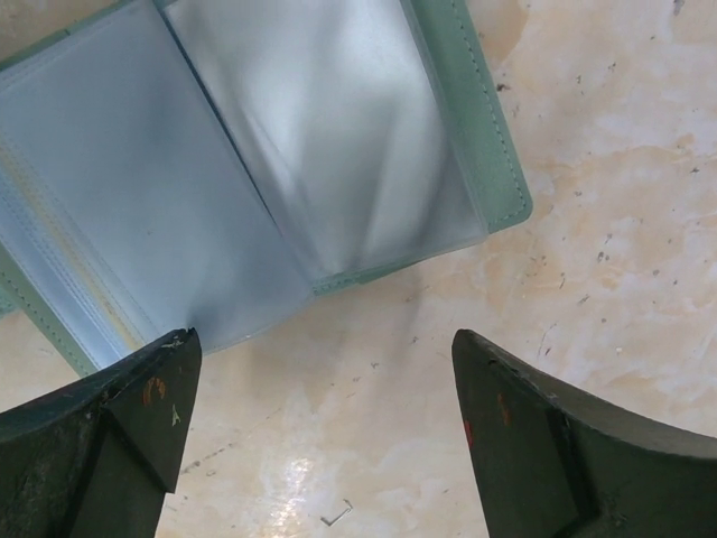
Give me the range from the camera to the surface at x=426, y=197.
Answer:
14.8 centimeters.
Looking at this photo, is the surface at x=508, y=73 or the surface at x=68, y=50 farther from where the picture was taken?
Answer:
The surface at x=508, y=73.
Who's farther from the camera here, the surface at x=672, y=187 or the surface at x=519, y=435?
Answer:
The surface at x=672, y=187.
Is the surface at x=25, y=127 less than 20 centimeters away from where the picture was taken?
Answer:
Yes.
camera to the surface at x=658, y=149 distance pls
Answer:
17.1 centimeters.
